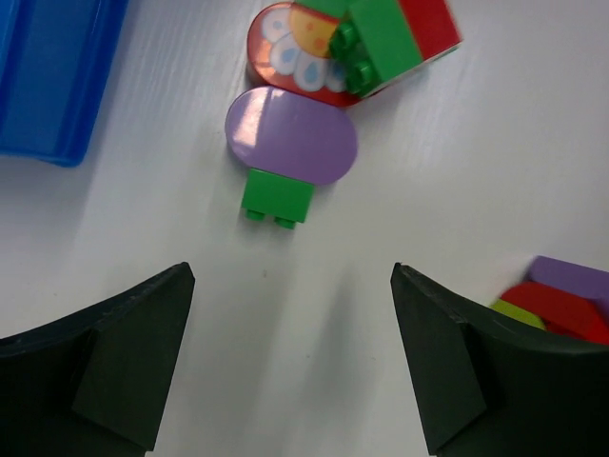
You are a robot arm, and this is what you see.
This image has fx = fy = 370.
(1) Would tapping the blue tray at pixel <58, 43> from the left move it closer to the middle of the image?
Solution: yes
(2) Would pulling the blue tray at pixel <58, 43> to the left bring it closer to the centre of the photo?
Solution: no
